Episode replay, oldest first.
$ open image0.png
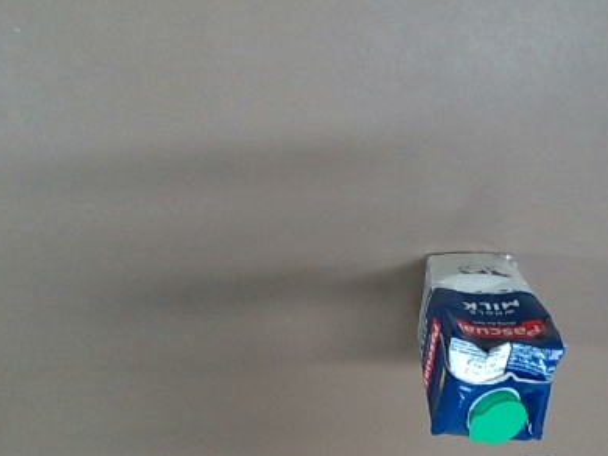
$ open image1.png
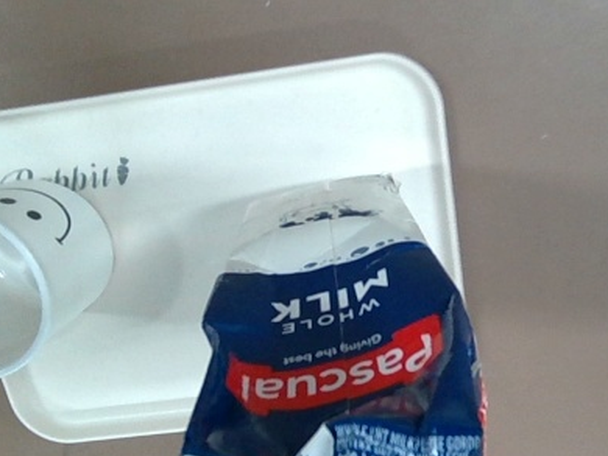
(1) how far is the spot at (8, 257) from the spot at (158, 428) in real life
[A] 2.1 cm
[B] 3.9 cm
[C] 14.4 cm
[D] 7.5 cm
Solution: C
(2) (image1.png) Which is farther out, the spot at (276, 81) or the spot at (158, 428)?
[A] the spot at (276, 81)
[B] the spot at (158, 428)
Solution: B
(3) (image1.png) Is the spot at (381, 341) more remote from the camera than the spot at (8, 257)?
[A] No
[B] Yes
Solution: A
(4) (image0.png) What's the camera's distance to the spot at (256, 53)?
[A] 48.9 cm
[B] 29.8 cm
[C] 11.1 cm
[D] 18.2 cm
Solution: A
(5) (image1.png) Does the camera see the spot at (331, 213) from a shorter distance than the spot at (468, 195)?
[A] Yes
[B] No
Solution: A
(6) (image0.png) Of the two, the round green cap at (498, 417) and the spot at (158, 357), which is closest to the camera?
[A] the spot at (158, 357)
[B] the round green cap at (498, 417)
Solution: B
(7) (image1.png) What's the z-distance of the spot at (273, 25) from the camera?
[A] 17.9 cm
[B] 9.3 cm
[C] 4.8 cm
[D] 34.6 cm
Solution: D
